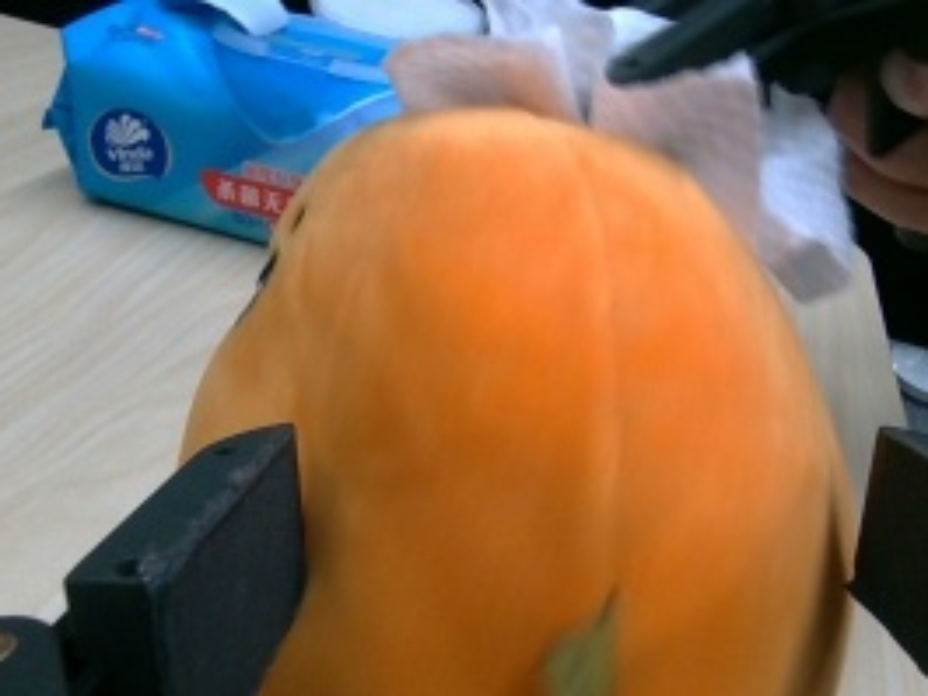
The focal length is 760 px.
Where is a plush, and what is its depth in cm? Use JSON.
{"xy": [513, 337], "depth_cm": 8.2}
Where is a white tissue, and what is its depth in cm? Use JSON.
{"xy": [779, 187], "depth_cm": 14.4}
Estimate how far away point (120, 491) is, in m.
0.211
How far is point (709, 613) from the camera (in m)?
0.083
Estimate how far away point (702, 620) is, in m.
0.083
